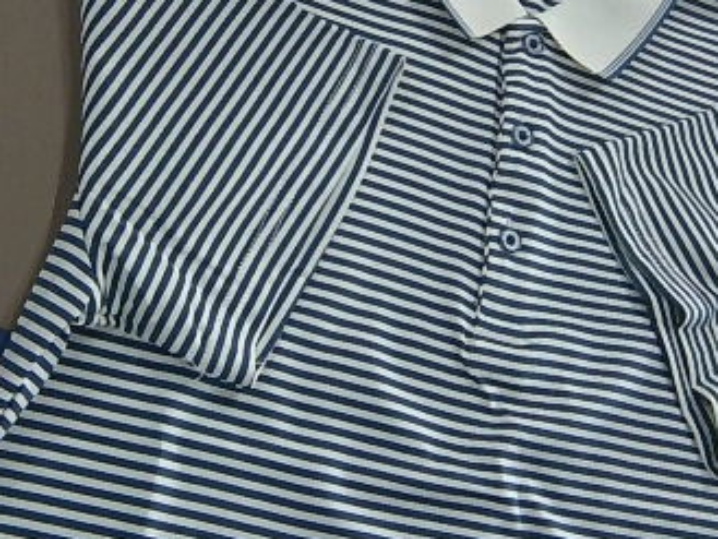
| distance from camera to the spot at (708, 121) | 0.506 metres |
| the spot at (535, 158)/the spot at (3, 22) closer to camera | the spot at (3, 22) |
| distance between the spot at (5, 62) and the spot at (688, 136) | 0.321 metres |
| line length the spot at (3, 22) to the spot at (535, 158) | 0.234 metres |
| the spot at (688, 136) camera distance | 0.499 metres |
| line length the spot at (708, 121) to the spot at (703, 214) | 0.052 metres |
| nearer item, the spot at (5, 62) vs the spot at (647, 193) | the spot at (5, 62) |
